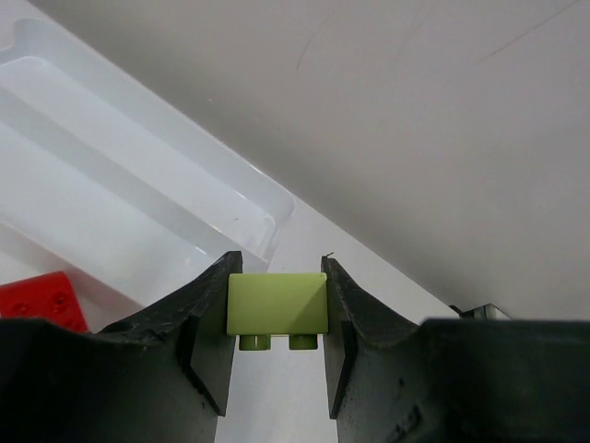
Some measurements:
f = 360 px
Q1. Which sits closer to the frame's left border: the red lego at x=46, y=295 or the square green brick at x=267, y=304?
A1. The red lego

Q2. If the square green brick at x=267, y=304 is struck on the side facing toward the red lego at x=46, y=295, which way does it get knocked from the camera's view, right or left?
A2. Right

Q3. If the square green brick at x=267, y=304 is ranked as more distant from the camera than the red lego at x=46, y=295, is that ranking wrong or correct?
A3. Wrong

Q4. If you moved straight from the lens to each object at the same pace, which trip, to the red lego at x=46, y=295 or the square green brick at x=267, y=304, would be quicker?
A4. The square green brick

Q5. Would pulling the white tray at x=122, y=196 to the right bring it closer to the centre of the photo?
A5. Yes

